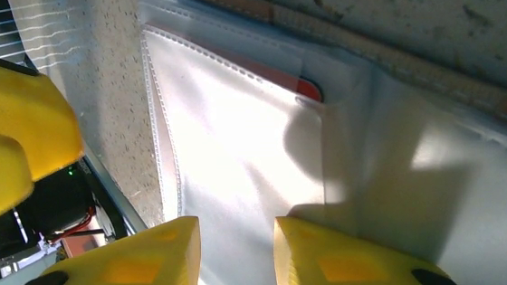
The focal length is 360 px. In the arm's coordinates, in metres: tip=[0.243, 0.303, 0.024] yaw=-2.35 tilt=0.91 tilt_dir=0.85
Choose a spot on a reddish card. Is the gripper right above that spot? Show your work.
Reddish card: at (308, 88)
Going straight down, the gripper lands at: (262, 217)
Offset right in the image ~ 0.012 m
Offset up in the image ~ 0.044 m
Image right, in the arm's axes = (cos(yaw), sin(yaw)) = (cos(-2.35), sin(-2.35)) = (-0.703, -0.711)
Image up, in the arm's axes = (-sin(yaw), cos(yaw)) = (0.711, -0.703)
Move = offset right * image right + offset up * image up = 0.012 * (-0.703, -0.711) + 0.044 * (0.711, -0.703) = (0.023, -0.039) m
Goal = tip + move = (0.243, 0.303) + (0.023, -0.039) = (0.266, 0.264) m
Distance to move = sqrt(0.023**2 + (-0.039)**2) = 0.045 m
Lined up (within 0.02 m)? 0.045 >= 0.02, so no
